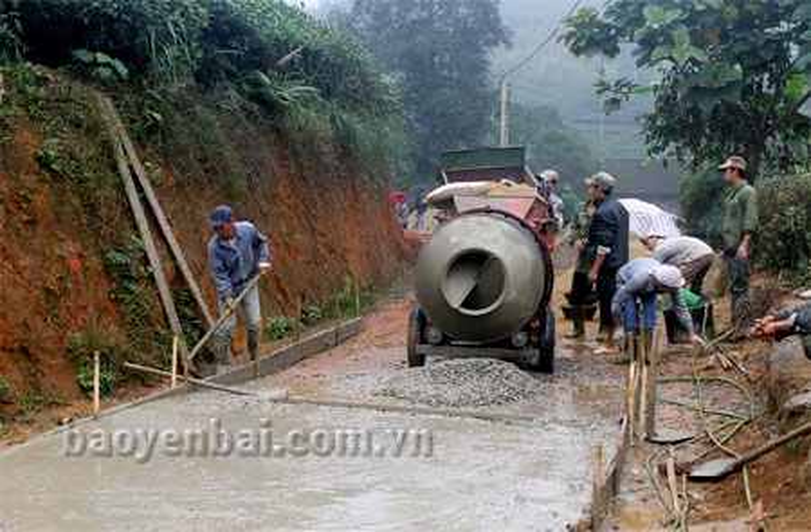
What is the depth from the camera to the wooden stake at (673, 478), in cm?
503.5
